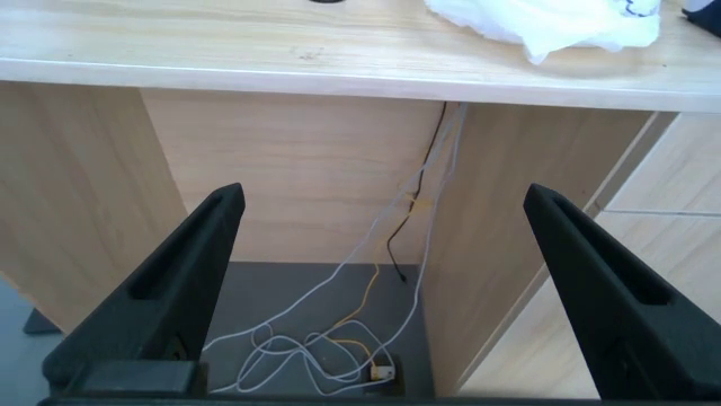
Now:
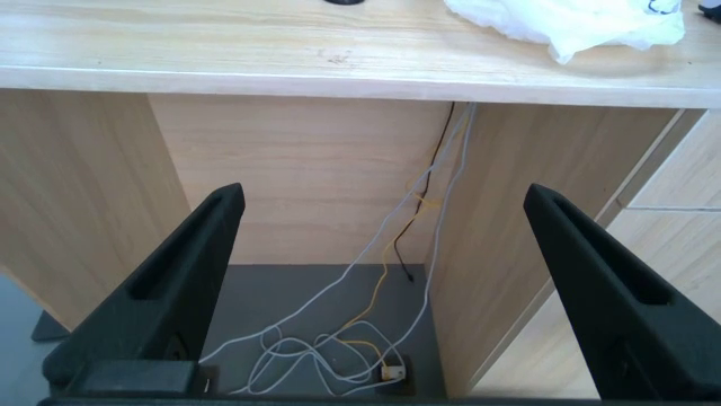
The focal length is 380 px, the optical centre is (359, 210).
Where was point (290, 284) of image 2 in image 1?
[282, 282]
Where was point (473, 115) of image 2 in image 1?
[464, 116]
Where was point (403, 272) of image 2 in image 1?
[396, 272]
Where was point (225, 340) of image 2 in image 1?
[215, 336]
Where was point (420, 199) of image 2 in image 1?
[412, 199]
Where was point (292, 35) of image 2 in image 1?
[267, 32]
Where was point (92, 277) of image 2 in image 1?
[79, 271]
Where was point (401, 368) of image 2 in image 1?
[391, 368]
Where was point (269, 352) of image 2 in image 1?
[259, 349]
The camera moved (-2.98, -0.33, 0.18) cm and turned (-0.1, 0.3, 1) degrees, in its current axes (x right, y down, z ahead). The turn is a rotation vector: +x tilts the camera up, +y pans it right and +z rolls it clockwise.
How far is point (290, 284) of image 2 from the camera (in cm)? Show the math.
Match in image 1: (282, 282)
Lens distortion: small
Corrected for the turn = (282, 282) rotated by (0.1, -0.3, -1) degrees = (281, 283)
Shift in x = 281 - 290 = -9 px, too small to triangulate
Depth by eye ≈ 131.8 cm
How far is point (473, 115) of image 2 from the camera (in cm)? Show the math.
Match in image 1: (464, 116)
Lens distortion: small
Corrected for the turn = (464, 116) rotated by (0.1, -0.3, -1) degrees = (460, 114)
Shift in x = 460 - 473 = -13 px
Pixels from centre = 460 - 359 = 101 px
Depth = (focal length × move right - pixels from centre × move ahead) / shift = (380 × (-2.98) - 101 × 0.18) / (-13) = (-1132.4 - 18.18) / (-13) = -1150.58 / (-13) = 88.5 cm
